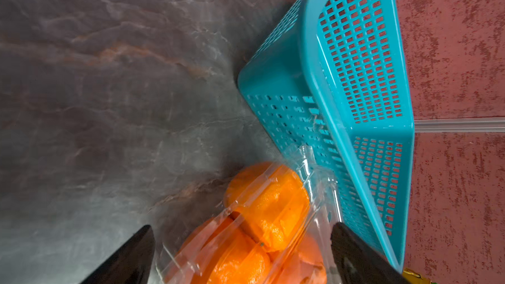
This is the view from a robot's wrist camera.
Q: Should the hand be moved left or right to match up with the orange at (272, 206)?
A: Hmm, right.
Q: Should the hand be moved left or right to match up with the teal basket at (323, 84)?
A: Hmm, right.
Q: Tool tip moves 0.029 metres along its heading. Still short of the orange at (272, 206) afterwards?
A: Yes.
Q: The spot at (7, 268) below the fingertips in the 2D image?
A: Yes.
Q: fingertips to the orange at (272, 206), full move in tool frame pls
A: The hand-frame displacement from the fingertips to the orange at (272, 206) is 0.023 metres to the right, 0.033 metres down and 0.045 metres forward.
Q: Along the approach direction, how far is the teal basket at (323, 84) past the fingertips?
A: Approximately 0.042 metres.
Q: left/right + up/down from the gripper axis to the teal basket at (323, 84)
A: Go 0.045 metres to the right and 0.059 metres up.
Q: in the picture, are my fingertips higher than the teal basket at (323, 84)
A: No.
